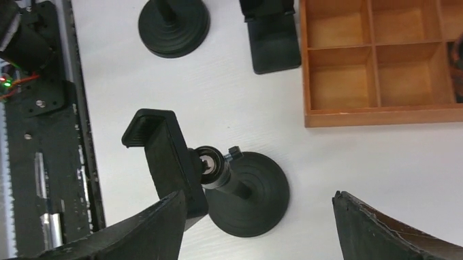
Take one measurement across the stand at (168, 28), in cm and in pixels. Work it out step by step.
Real size ≈ 10.9 cm
Edges: (139, 28), (208, 28)
Size in the image = 208 - 139 = 69 px
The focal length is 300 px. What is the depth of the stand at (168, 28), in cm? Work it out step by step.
Depth = focal length × real size / size in the image = 300 × 10.9 / 69 = 47.4 cm
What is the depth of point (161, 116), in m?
0.182
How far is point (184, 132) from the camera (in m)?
0.422
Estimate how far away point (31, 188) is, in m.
0.427
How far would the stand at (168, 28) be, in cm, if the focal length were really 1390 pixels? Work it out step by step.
Depth = focal length × real size / size in the image = 1390 × 10.9 / 69 = 219.6 cm
